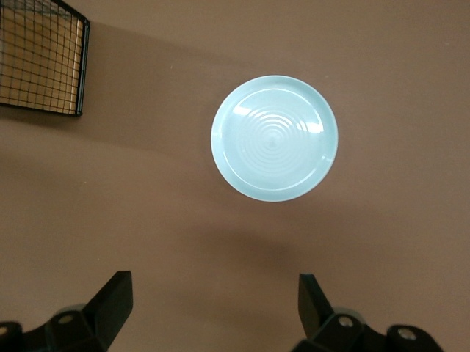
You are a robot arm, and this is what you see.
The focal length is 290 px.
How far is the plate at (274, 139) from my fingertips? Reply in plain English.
From the fingertips, the distance to the plate at (274, 139) comes to 11.8 inches.

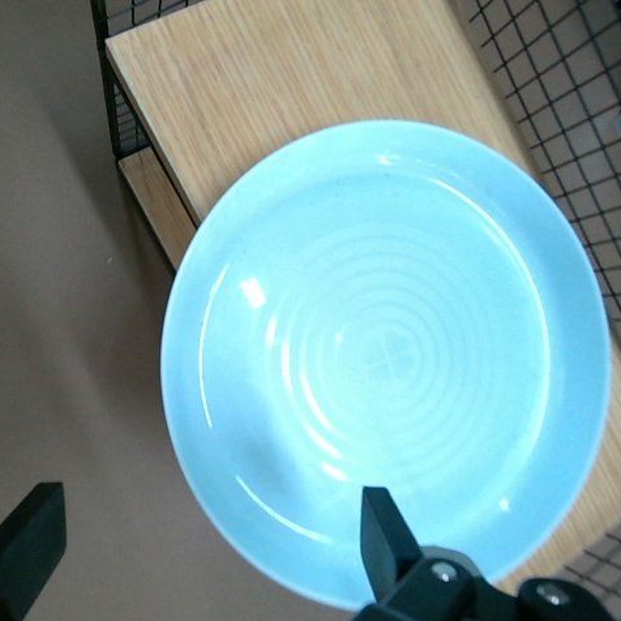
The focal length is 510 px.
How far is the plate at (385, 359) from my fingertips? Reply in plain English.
From the fingertips, the distance to the plate at (385, 359) comes to 3.5 inches.

